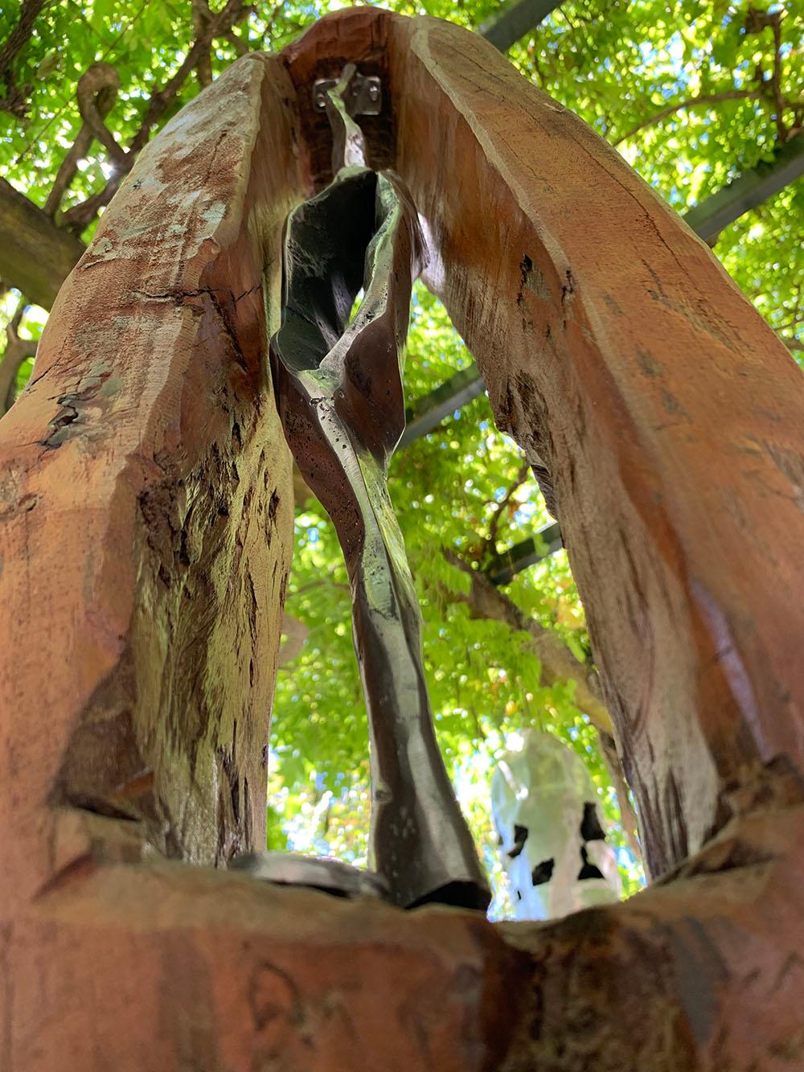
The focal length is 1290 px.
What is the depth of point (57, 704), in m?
0.96
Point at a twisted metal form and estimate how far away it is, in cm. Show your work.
Position in the image: (355, 492)
Edge pixels: (349, 67), (420, 897)
Size in pixels = √((420 - 349)² + (897 - 67)²) = 833 px
Real size ≈ 76.7 cm
Depth = focal length · real size / size in pixels = 1290 · 76.7 / 833 = 118.8 cm
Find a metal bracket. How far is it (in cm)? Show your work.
Position in the image: (354, 94)
Edge pixels: (313, 92), (382, 96)
Size in pixels = √((382 - 313)² + (96 - 92)²) = 69 px
Real size ≈ 8.9 cm
Depth = focal length · real size / size in pixels = 1290 · 8.9 / 69 = 166.4 cm
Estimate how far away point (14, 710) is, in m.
0.96
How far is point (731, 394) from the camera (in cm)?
107.5
